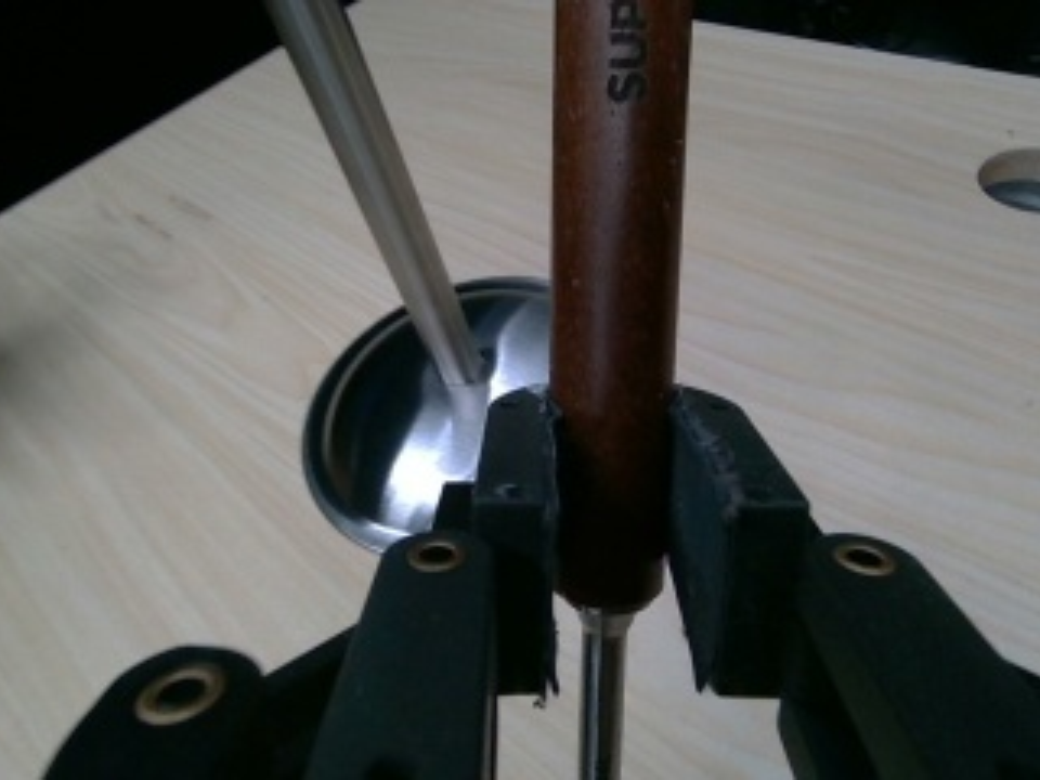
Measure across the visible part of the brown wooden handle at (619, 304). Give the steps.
Actual size ≈ 1.4 cm
Opposite edges: (554, 302), (674, 306)
Apparent size = √((674 − 554)² + (306 − 302)²) = 120 px
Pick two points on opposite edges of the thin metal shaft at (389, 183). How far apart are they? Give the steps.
Actual size ≈ 1.7 cm
Opposite edges: (359, 197), (409, 174)
Apparent size = √((409 − 359)² + (197 − 174)²) = 55 px
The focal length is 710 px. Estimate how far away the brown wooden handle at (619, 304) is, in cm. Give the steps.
Depth = focal length × actual size ÷ apparent size = 710 × 1.4 ÷ 120 = 8.3 cm
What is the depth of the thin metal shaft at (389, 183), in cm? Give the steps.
Depth = focal length × actual size ÷ apparent size = 710 × 1.7 ÷ 55 = 21.9 cm
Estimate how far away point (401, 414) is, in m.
0.30
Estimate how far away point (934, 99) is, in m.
0.37
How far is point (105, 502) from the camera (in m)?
0.31
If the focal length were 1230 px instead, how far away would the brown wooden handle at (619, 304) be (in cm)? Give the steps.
Depth = focal length × actual size ÷ apparent size = 1230 × 1.4 ÷ 120 = 14.3 cm
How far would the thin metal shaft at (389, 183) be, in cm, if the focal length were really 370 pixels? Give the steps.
Depth = focal length × actual size ÷ apparent size = 370 × 1.7 ÷ 55 = 11.4 cm
